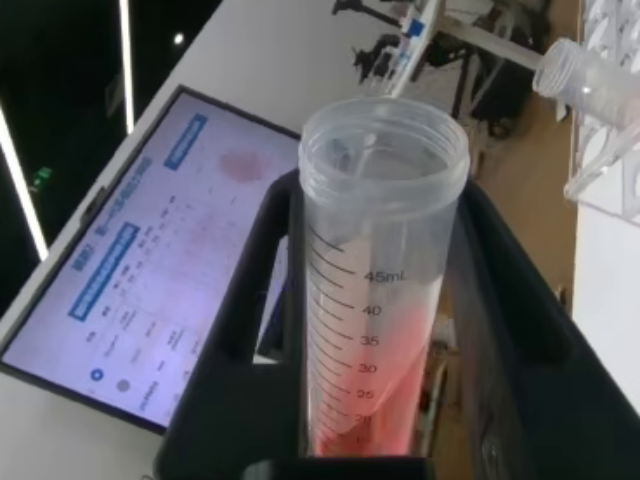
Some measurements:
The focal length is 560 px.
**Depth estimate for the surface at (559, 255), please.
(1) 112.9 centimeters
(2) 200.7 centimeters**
2

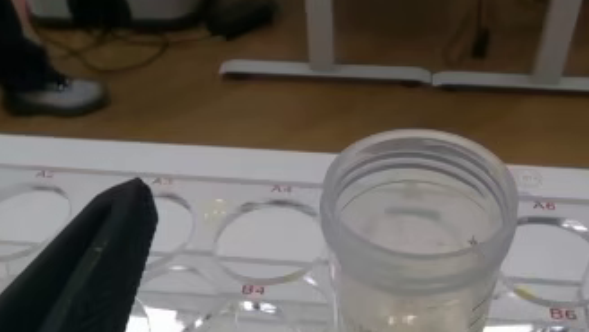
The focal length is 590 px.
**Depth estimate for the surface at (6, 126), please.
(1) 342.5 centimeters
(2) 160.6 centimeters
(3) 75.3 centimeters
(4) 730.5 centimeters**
2

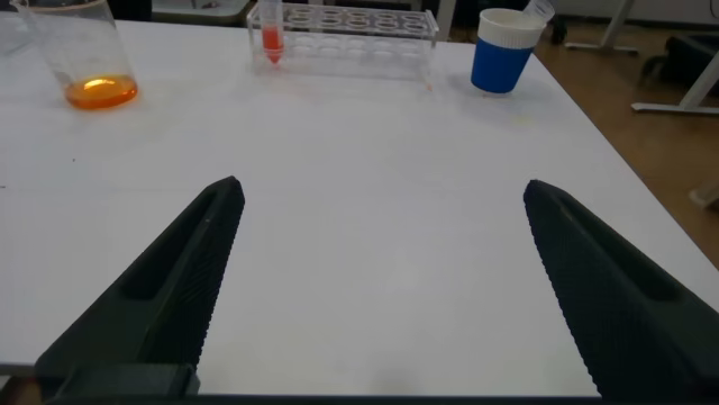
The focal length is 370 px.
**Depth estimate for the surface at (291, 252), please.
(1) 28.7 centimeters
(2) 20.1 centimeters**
1

